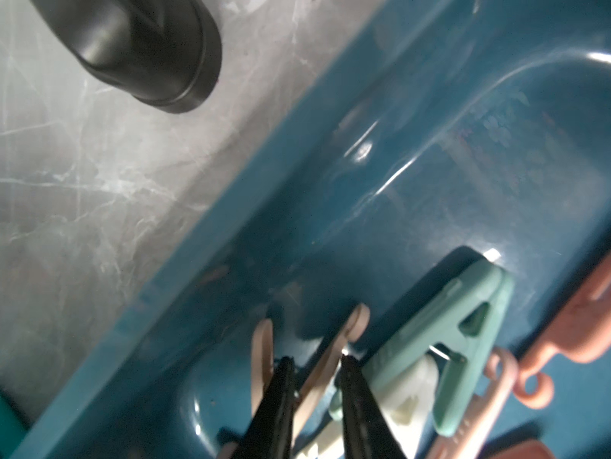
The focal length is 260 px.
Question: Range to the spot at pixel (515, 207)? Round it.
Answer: 3 inches

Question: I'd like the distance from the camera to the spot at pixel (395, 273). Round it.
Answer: 4 inches

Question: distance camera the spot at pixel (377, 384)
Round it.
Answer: 4 inches

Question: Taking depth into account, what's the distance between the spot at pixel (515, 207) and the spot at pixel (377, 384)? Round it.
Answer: 3 inches

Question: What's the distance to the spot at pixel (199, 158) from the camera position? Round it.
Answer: 4 inches

